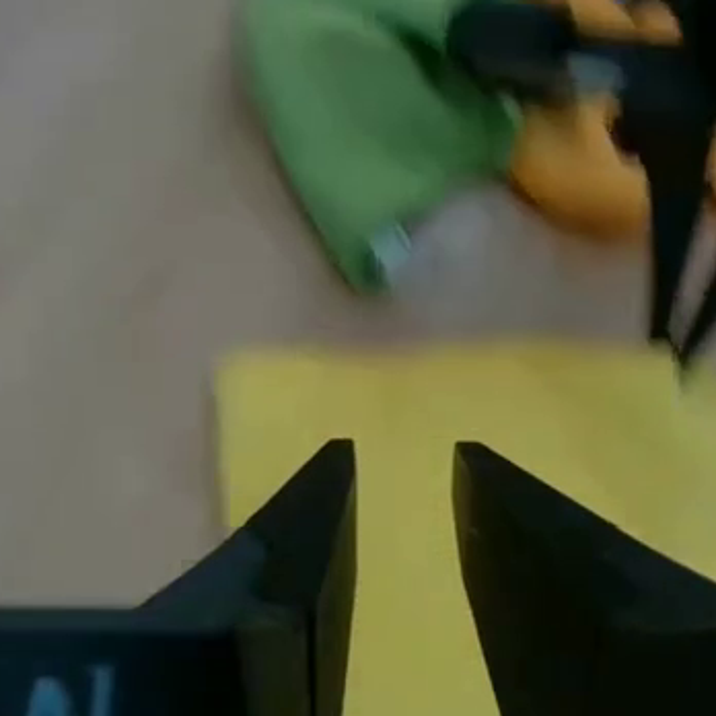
The yellow towel near (x=655, y=451): nearer than 80 mm to the end effector's fingertips? (yes/no)
Answer: no
The green towel near (x=391, y=132): nearer than 120 mm to the end effector's fingertips? (yes/no)
Answer: no
